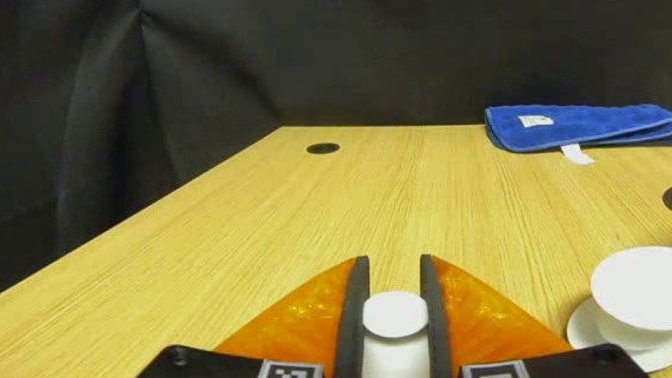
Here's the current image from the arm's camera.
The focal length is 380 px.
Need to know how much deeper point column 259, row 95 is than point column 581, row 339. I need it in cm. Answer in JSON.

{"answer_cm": 54.8}

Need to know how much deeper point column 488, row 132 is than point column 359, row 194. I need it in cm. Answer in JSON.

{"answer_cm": 15.3}

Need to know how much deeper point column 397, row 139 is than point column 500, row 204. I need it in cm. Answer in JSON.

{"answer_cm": 24.9}

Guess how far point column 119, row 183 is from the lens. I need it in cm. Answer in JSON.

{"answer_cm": 64.7}

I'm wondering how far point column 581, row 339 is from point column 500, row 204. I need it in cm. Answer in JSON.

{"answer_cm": 24.7}

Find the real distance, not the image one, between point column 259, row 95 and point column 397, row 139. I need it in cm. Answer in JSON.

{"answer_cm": 30.1}

